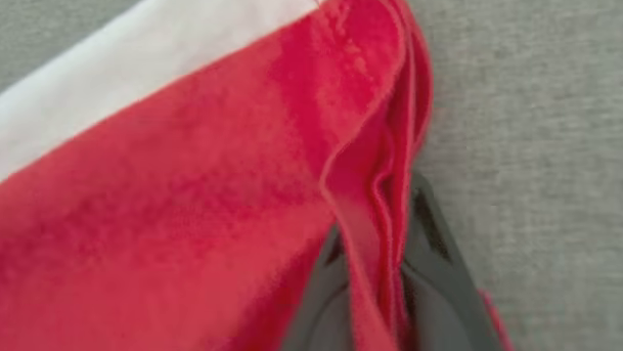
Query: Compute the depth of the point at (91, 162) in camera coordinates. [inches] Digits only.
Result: 4.8
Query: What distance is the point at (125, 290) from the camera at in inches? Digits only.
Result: 4.4
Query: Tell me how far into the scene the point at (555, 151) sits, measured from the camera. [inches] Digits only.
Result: 3.6
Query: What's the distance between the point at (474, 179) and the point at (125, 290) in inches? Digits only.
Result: 3.0
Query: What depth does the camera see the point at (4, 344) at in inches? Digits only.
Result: 4.6
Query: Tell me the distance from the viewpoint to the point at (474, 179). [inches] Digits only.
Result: 3.8
